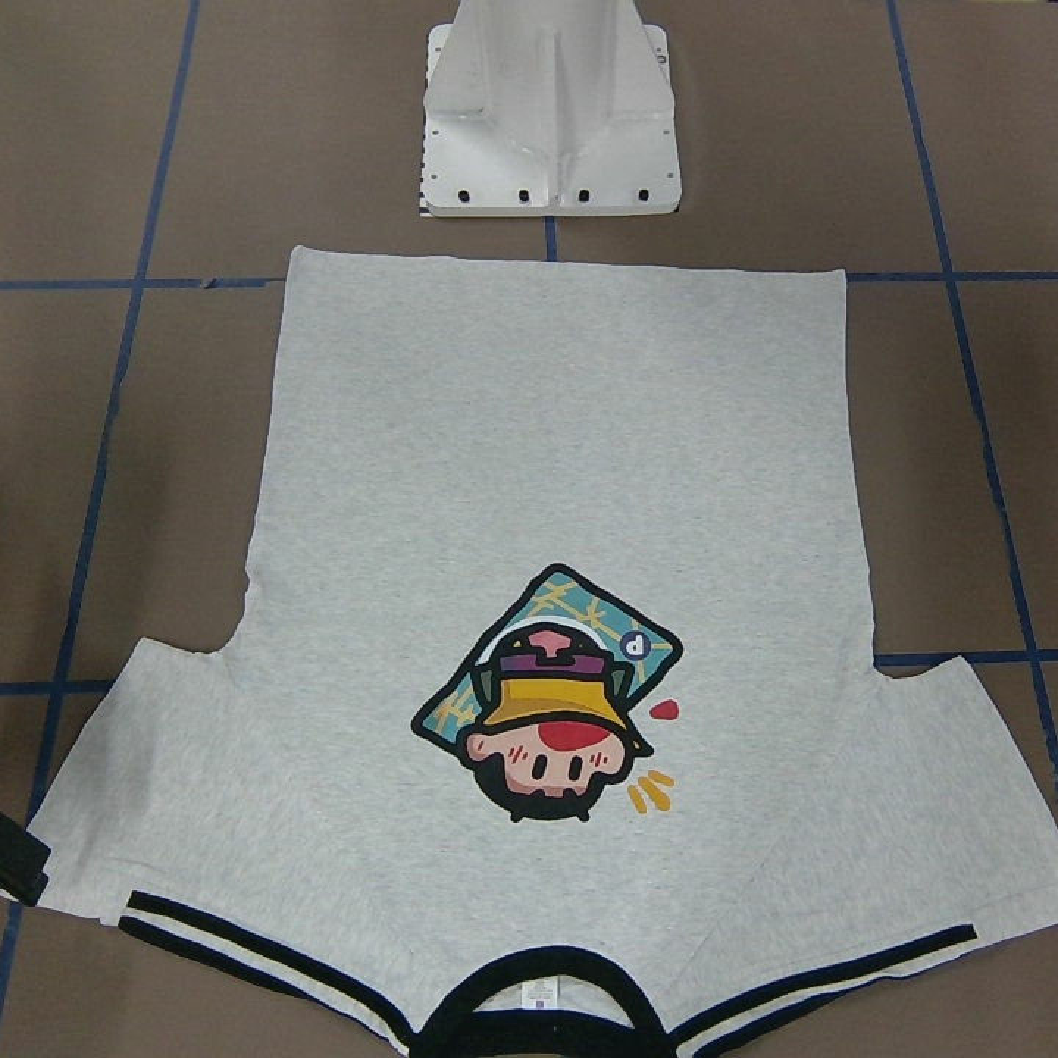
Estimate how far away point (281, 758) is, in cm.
78.8
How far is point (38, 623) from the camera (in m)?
0.836
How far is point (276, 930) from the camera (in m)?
0.740
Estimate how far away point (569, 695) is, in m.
0.823
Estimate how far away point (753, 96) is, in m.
1.122
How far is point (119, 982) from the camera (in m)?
0.726
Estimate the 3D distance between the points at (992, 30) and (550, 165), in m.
0.573
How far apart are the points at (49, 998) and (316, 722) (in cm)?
25.9
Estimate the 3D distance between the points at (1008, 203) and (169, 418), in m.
0.864
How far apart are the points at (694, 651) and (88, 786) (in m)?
0.482
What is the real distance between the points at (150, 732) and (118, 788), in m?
0.046
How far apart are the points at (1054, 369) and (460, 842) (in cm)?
70.3
